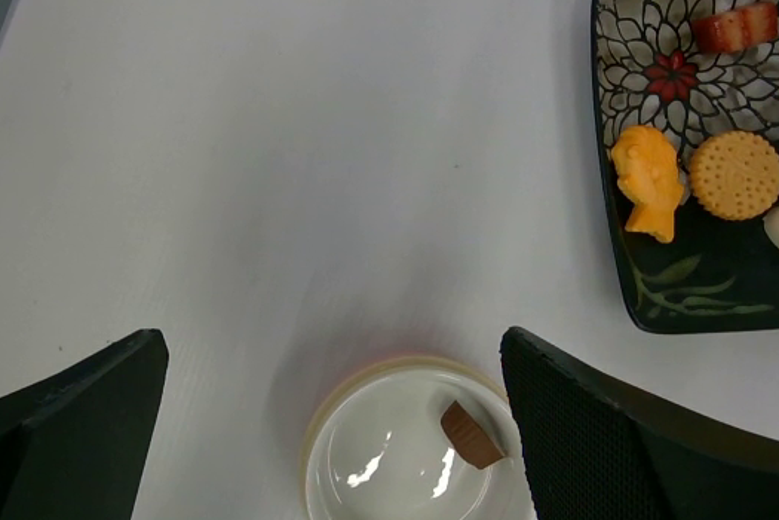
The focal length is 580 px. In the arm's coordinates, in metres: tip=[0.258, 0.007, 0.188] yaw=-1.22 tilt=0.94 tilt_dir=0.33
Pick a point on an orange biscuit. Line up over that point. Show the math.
Orange biscuit: at (735, 167)
Spot straight below the gripper: (326, 325)
Offset right in the image ≈ 0.219 m
Offset up in the image ≈ 0.084 m
Image right, in the arm's axes = (cos(yaw), sin(yaw)) = (cos(-1.22), sin(-1.22)) = (0.344, -0.939)
Image up, in the arm's axes = (-sin(yaw), cos(yaw)) = (0.939, 0.344)
Move = offset right × image right + offset up × image up = 0.219 × (0.344, -0.939) + 0.084 × (0.939, 0.344) = (0.154, -0.177) m
New position = tip + move = (0.258, 0.007) + (0.154, -0.177) = (0.412, -0.170) m
Distance to move = √(0.154² + (-0.177)²) = 0.235 m
Lined up to begin with (within 0.02 m)? 0.235 ≥ 0.02, so no
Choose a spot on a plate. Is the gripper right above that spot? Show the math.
Plate: at (721, 278)
Spot straight below the gripper: (326, 325)
Offset right in the image ≈ 0.215 m
Offset up in the image ≈ 0.025 m
Image right, in the arm's axes = (cos(yaw), sin(yaw)) = (cos(-1.22), sin(-1.22)) = (0.344, -0.939)
Image up, in the arm's axes = (-sin(yaw), cos(yaw)) = (0.939, 0.344)
Move = offset right × image right + offset up × image up = 0.215 × (0.344, -0.939) + 0.025 × (0.939, 0.344) = (0.097, -0.193) m
New position = tip + move = (0.258, 0.007) + (0.097, -0.193) = (0.355, -0.186) m
Distance to move = √(0.097² + (-0.193)²) = 0.216 m
Lined up (within 0.02 m)? 0.216 ≥ 0.02, so no
